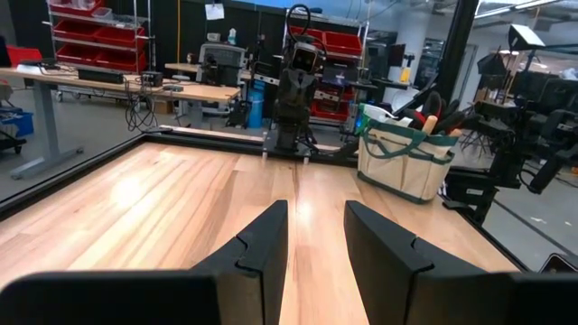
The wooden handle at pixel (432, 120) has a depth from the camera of 21.5 inches.
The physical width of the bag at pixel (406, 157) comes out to 7.4 inches.
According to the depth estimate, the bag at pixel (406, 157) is 22.9 inches from the camera.
